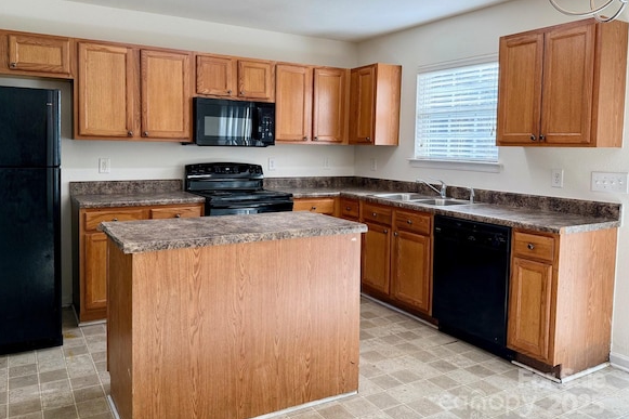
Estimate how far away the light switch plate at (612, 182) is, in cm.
299.2
